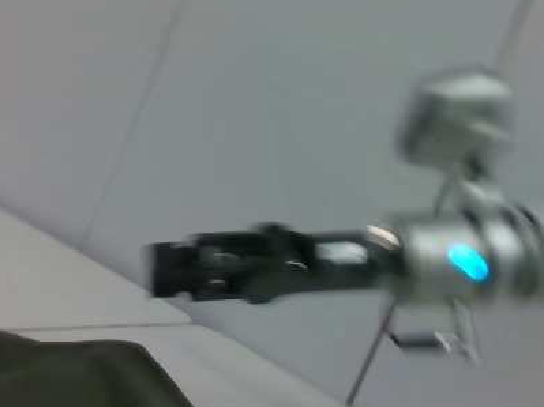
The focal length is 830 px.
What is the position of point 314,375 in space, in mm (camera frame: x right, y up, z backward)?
(45, -182, -886)

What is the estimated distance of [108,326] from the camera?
2.504 feet

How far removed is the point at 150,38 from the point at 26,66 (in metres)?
0.179

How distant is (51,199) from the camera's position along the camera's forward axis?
1031 mm

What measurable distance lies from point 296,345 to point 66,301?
0.258 metres

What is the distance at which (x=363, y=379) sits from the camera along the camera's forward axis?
86.7cm

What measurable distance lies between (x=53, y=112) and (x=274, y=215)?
1.071 ft

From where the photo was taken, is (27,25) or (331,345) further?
(27,25)

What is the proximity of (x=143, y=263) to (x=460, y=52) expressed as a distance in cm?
42.9

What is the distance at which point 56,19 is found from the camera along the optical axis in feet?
3.427

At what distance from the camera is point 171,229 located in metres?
0.969

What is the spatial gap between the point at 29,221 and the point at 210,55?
1.024 feet

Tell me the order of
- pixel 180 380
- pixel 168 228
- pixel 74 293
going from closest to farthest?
pixel 180 380
pixel 74 293
pixel 168 228

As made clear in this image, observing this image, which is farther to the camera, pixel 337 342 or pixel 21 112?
pixel 21 112

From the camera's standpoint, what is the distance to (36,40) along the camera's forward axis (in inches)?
41.45

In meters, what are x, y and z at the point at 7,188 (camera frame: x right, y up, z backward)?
(-0.338, 0.019, -1.054)

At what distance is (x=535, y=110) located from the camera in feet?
2.728

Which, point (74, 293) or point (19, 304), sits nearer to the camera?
point (19, 304)

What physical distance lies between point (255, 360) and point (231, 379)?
109 millimetres

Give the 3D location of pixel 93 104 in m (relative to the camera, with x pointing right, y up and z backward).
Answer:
(-0.221, 0.123, -1.019)

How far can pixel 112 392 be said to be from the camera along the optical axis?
422mm

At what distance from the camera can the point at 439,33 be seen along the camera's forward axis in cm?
87.2

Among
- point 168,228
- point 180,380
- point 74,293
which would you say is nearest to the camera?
point 180,380
